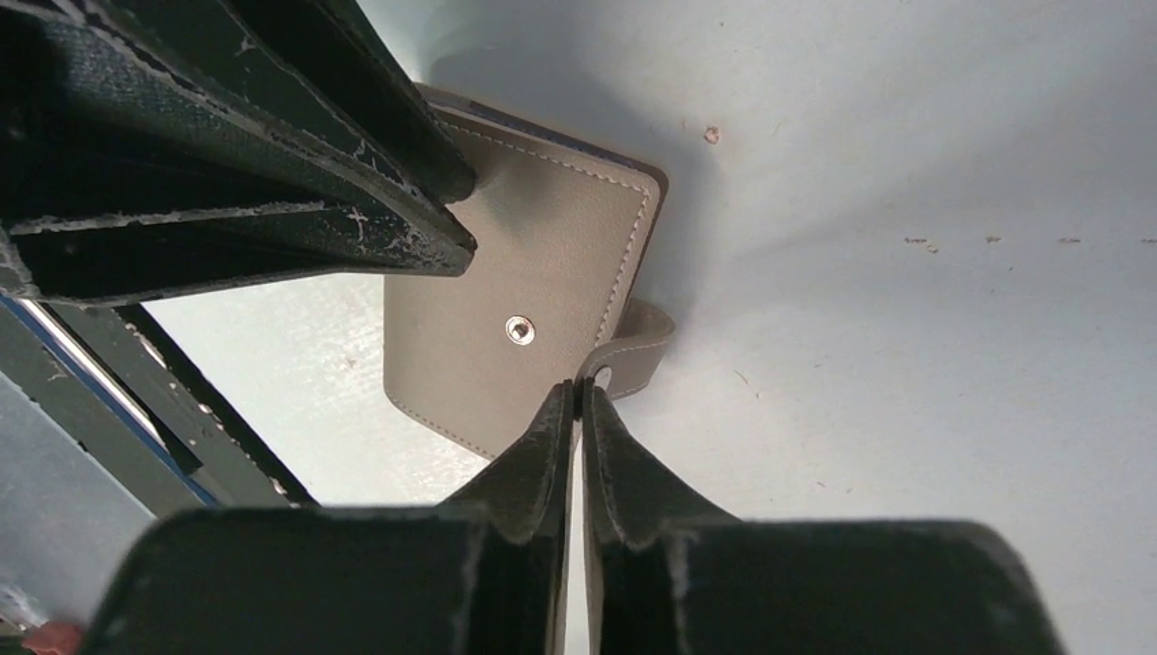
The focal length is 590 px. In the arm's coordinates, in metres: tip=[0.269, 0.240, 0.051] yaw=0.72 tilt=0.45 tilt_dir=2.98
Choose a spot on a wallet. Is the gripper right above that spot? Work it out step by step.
Wallet: pixel (528, 324)
Spot straight below the gripper: (595, 358)
Gap right in the picture ≈ -0.020 m
Gap up in the picture ≈ 0.007 m
Picture right, in the arm's axes = (cos(yaw), sin(yaw)) = (cos(0.72), sin(0.72)) = (0.752, 0.659)
Picture up, in the arm's axes = (-sin(yaw), cos(yaw)) = (-0.659, 0.752)
Move = gap right × picture right + gap up × picture up = -0.020 × (0.752, 0.659) + 0.007 × (-0.659, 0.752) = (-0.020, -0.008) m
New position = tip + move = (0.269, 0.240) + (-0.020, -0.008) = (0.249, 0.232) m
Length of the move = √((-0.020)² + (-0.008)²) = 0.022 m
Lined up (within 0.02 m)? 0.022 ≥ 0.02, so no
